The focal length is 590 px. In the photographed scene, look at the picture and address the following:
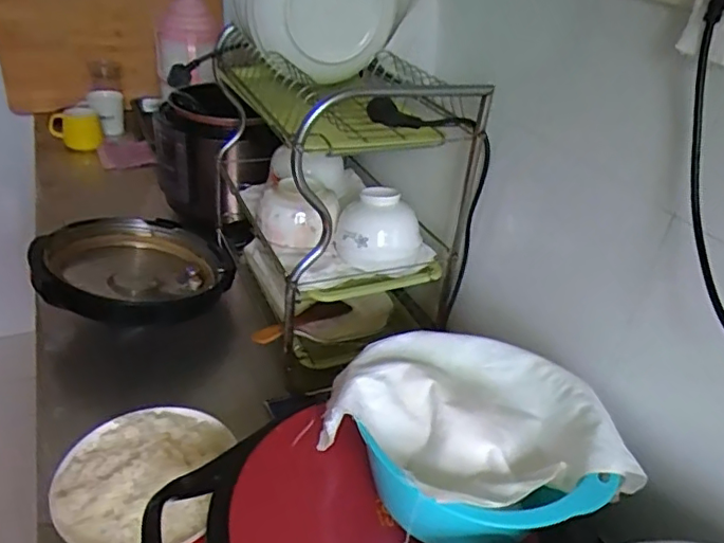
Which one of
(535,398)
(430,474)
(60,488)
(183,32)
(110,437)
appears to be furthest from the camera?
(183,32)

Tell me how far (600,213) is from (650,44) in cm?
40.3

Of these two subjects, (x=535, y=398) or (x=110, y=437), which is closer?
(x=535, y=398)

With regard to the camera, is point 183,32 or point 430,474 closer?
point 430,474

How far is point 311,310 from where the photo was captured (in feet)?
2.864

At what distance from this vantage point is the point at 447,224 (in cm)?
84.1

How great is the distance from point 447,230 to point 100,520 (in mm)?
554

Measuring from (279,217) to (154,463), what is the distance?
1.179 feet

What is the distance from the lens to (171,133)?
105.1 cm

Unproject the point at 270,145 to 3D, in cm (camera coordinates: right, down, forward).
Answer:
(-15.7, -21.5, 101.1)

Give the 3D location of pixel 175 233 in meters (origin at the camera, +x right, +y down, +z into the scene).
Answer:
(-0.319, -0.065, 1.016)

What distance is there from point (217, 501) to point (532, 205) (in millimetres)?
580

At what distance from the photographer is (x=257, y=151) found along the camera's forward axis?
41.30 inches

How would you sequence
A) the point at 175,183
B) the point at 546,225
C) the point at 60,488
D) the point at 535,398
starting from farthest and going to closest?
the point at 175,183, the point at 546,225, the point at 60,488, the point at 535,398

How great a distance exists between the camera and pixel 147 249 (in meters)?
1.020

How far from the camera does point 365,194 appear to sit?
2.670 ft

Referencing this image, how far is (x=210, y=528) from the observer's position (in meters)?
0.552

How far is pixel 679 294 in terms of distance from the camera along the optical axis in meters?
0.546

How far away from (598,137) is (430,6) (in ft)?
0.965

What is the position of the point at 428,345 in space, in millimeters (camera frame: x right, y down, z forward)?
(68, 76, 604)

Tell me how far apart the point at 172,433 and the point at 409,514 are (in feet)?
1.153

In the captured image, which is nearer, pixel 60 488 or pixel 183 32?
pixel 60 488

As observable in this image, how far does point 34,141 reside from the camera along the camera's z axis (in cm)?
148.8
